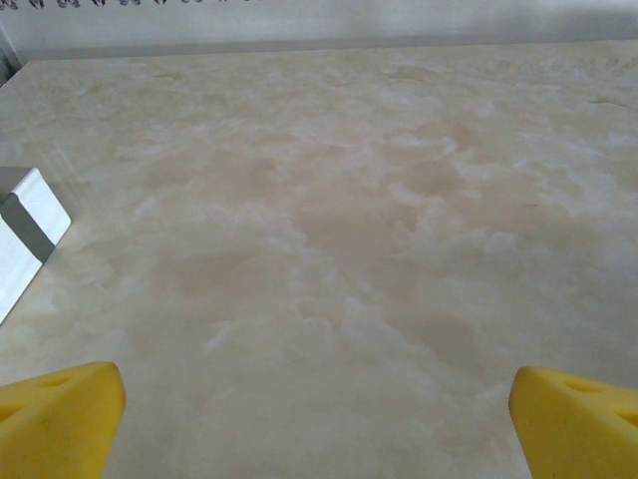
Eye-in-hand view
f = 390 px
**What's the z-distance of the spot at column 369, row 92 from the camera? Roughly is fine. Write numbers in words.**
thirty-two centimetres

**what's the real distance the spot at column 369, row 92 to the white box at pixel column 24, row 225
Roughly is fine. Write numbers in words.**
twenty-six centimetres

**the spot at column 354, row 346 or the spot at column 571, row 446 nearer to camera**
the spot at column 571, row 446

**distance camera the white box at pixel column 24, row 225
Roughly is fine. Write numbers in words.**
nineteen centimetres

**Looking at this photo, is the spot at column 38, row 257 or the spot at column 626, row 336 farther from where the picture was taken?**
the spot at column 38, row 257

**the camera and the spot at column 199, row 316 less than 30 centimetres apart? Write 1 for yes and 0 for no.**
1

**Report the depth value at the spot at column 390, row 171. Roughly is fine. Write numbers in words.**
twenty-five centimetres

